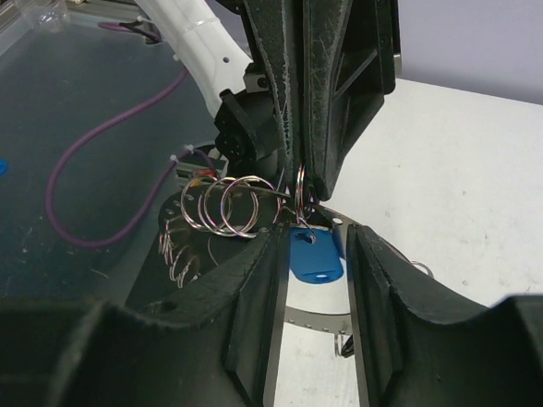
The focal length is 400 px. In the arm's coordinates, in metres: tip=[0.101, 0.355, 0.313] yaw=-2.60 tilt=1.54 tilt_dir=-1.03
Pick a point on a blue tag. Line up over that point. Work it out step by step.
Blue tag: at (316, 266)
Going straight down, the gripper lands at: (317, 233)
Error right in the image ~ 0.000 m
Error up in the image ~ -0.014 m
Image right, in the arm's axes = (cos(yaw), sin(yaw)) = (cos(-2.60), sin(-2.60)) = (-0.857, -0.516)
Image up, in the arm's axes = (-sin(yaw), cos(yaw)) = (0.516, -0.857)
Move = error right * image right + error up * image up = 0.000 * (-0.857, -0.516) + (-0.014) * (0.516, -0.857) = (-0.007, 0.012) m
Target = tip + move = (0.101, 0.355) + (-0.007, 0.012) = (0.094, 0.367) m
Length of the move = sqrt((-0.007)**2 + 0.012**2) = 0.014 m
Lined up already (within 0.02 m)? 0.014 < 0.02, so yes
